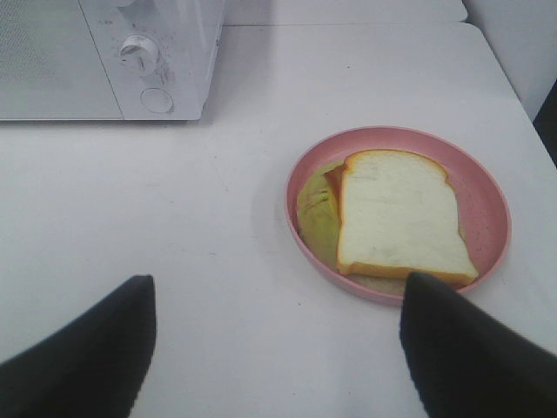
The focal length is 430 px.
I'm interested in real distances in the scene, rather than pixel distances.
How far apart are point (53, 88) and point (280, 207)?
0.291 metres

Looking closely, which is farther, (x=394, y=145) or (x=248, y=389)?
(x=394, y=145)

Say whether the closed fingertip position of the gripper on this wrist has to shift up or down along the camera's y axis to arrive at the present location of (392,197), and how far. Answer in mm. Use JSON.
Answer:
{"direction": "up", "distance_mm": 26}

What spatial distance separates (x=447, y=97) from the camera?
1.856 ft

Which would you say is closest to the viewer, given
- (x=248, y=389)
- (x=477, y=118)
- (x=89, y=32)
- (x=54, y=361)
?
(x=54, y=361)

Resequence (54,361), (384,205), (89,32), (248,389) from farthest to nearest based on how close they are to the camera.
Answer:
(89,32)
(384,205)
(248,389)
(54,361)

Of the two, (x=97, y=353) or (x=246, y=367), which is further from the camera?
(x=246, y=367)

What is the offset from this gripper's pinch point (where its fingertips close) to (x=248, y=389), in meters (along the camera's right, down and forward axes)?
(-0.023, 0.120, 0.215)

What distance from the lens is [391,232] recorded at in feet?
1.207

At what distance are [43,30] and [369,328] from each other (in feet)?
1.384

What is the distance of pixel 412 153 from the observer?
42.8cm

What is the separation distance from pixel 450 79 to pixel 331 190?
11.57 inches

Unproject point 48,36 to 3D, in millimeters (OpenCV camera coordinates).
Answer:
(-232, -157, 443)

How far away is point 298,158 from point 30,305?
28.3 centimetres

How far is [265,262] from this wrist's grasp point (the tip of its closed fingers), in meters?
0.291

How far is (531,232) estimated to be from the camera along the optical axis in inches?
16.85

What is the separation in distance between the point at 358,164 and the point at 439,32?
1.214 feet

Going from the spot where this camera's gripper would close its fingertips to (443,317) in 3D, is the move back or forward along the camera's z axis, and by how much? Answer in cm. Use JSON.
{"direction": "back", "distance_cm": 2.5}

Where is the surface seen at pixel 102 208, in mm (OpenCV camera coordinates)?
(-184, 17, 459)

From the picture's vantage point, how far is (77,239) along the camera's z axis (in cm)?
43.3

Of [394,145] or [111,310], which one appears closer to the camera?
[111,310]

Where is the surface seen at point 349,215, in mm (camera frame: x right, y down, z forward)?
(62, 21, 379)

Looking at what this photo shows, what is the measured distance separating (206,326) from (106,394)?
0.292m

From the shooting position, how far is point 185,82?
1.575 feet

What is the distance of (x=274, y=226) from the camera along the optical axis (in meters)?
0.436

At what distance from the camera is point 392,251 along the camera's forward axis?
0.357 metres

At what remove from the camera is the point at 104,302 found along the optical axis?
0.324 ft
